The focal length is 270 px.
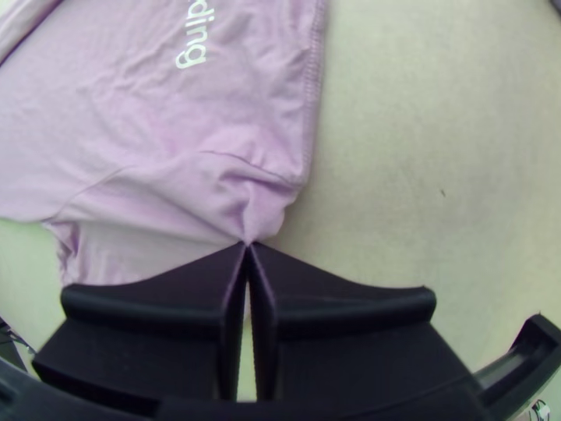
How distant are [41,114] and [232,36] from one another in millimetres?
182

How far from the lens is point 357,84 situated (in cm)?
12.0

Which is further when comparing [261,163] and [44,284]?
[44,284]

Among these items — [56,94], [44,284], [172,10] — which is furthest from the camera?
[44,284]

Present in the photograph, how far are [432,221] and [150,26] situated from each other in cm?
20.4

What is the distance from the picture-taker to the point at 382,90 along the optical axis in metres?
0.12

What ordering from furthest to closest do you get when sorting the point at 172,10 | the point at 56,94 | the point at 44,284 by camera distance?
1. the point at 44,284
2. the point at 56,94
3. the point at 172,10

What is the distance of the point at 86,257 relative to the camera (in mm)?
161

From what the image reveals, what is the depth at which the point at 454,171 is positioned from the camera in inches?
4.79

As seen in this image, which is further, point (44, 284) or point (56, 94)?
point (44, 284)

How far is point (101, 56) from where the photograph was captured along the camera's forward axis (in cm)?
13.3

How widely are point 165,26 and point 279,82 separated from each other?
84 millimetres

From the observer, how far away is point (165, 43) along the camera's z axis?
0.13 metres

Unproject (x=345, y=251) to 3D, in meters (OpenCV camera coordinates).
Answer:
(0.035, 0.022, 0.139)

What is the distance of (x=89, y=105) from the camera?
5.55 inches

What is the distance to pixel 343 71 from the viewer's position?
12.0 cm

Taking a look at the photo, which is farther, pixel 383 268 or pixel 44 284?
pixel 44 284

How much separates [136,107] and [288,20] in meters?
0.10

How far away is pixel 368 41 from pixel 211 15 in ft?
0.30

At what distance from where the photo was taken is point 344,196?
13.3cm

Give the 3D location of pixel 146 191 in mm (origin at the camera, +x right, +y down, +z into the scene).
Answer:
(-75, -9, 136)

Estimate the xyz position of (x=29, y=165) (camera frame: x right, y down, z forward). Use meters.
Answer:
(-0.230, -0.033, 0.163)

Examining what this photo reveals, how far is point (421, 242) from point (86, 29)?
0.27m
